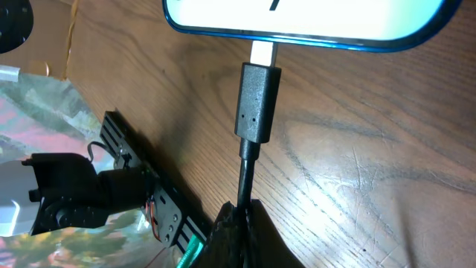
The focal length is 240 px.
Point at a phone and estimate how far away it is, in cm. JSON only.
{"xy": [370, 25], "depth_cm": 4.8}
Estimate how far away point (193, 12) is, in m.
0.071
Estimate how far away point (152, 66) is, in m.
0.410
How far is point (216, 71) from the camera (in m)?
0.311
